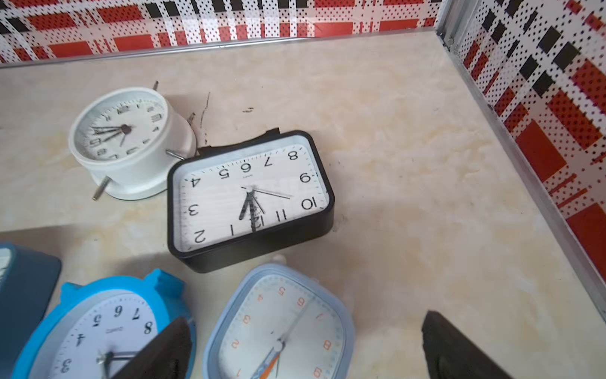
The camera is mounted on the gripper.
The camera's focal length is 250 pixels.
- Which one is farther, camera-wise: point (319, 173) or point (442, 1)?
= point (442, 1)
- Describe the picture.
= Several clocks in white, black and shades of blue lie on a beige surface bordered by red, white and black patterned panels.
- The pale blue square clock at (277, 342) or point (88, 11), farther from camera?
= point (88, 11)
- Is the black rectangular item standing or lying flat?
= lying flat, face up
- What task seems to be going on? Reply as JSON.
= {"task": "picking up or arranging clocks"}
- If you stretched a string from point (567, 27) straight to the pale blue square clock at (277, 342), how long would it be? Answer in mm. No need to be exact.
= 417
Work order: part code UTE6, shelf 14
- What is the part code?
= UTE6
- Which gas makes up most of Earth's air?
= nitrogen
